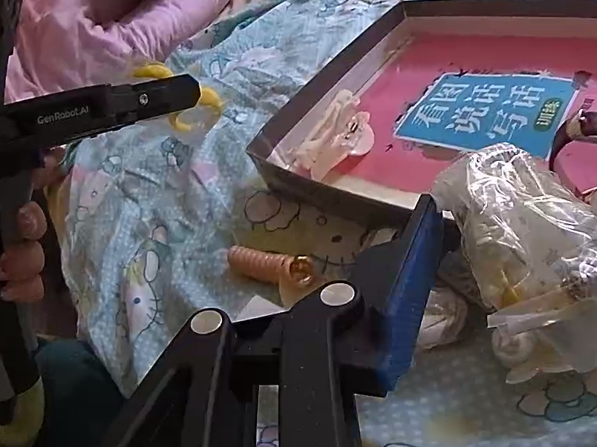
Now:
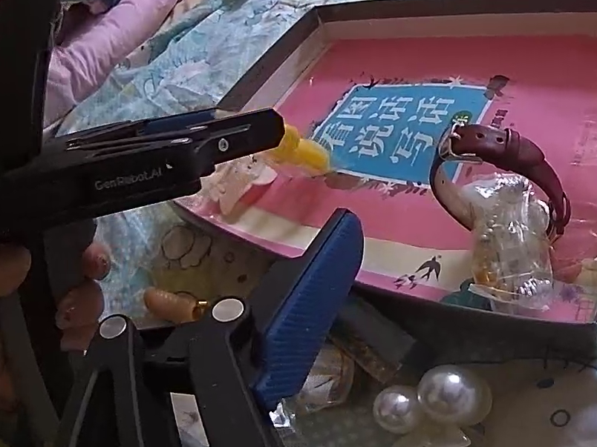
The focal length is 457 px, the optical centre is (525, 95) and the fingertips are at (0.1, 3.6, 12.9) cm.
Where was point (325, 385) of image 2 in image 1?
[439, 324]
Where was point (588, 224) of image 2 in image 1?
out of view
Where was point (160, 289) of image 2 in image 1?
[246, 248]
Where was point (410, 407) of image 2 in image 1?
[526, 336]
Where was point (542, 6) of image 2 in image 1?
out of view
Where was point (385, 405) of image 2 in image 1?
[504, 336]
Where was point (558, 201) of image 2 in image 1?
out of view
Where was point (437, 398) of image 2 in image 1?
[550, 330]
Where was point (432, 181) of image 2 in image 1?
[553, 157]
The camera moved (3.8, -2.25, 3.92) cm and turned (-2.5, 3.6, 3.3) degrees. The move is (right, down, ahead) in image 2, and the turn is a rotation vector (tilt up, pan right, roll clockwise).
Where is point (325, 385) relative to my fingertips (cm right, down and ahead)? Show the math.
Match in image 1: (439, 324)
Lens distortion: too large to triangulate
Estimated depth ≈ 14.8 cm
Right of the camera ≈ -8.3 cm
Down from the camera ≈ 12.1 cm
Offset = (right, down, depth) - fingertips = (-8.3, 12.1, 14.8) - (0.1, 3.6, 12.9) = (-8.4, 8.5, 1.9) cm
Between the fingers? no
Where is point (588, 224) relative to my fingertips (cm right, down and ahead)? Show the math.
Match in image 1: out of view, so can't triangulate
Estimated depth ≈ 21.0 cm
Right of the camera ≈ 3.0 cm
Down from the camera ≈ 6.1 cm
Offset = (right, down, depth) - fingertips = (3.0, 6.1, 21.0) - (0.1, 3.6, 12.9) = (2.9, 2.5, 8.1) cm
Between the fingers? no
